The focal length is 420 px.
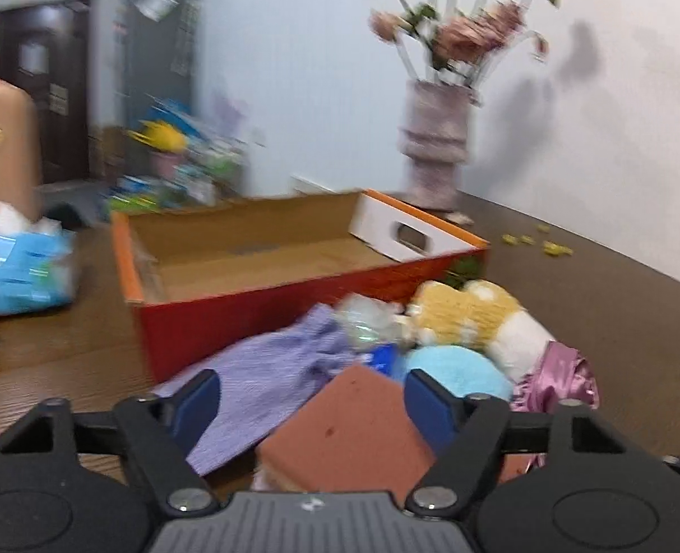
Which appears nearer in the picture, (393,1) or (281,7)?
(393,1)

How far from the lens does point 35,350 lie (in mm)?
285

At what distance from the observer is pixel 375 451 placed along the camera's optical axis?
16.0cm

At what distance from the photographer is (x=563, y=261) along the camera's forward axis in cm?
58.9

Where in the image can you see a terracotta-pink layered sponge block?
[350,433]

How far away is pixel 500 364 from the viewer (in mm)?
309

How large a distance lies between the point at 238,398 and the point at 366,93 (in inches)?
46.98

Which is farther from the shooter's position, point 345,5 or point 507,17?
point 345,5

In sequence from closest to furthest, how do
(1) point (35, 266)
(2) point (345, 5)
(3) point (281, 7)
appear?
(1) point (35, 266), (2) point (345, 5), (3) point (281, 7)

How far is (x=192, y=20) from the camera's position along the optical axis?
97.60 inches

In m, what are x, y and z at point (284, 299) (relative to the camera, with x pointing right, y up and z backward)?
(-0.039, -0.016, -0.296)

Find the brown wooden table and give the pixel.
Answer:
[36, 393]

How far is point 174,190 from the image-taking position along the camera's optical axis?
2.420 m

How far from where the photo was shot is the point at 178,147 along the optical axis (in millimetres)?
2296

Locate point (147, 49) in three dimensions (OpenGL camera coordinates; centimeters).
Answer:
(-133.2, 160.5, -240.3)

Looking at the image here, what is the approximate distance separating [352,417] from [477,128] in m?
0.894

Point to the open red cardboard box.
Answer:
[260,287]

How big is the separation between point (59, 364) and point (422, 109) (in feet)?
2.228

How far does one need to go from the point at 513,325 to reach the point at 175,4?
3129mm

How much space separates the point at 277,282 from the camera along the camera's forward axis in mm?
442
